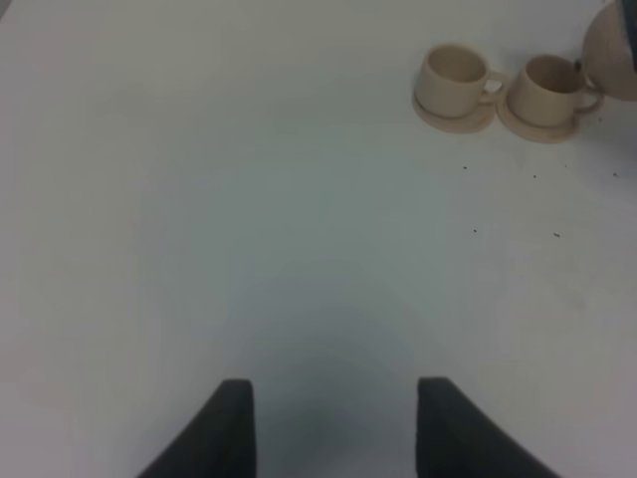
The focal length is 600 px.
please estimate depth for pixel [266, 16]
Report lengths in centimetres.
41.8
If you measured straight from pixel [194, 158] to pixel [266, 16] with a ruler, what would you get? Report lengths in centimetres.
14.2
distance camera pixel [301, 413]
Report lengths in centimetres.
25.2
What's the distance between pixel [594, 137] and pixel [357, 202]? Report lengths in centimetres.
15.7
